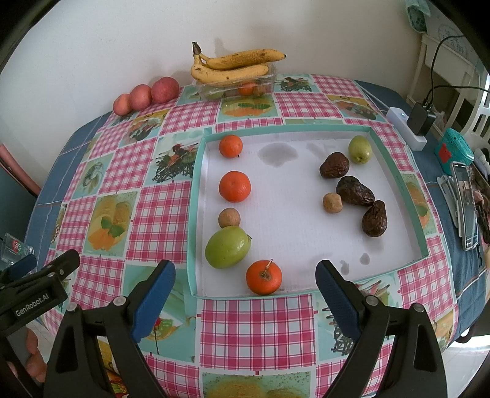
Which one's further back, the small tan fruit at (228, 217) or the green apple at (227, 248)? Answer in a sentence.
Between the small tan fruit at (228, 217) and the green apple at (227, 248), the object deeper in the scene is the small tan fruit.

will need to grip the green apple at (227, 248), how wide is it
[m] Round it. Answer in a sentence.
To fit around the green apple at (227, 248), the fingers should spread 0.05 m.

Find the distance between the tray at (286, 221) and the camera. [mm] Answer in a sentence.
The distance from the camera to the tray at (286, 221) is 224 mm.

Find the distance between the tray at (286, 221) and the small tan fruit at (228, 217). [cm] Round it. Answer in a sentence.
The tray at (286, 221) and the small tan fruit at (228, 217) are 7 cm apart.

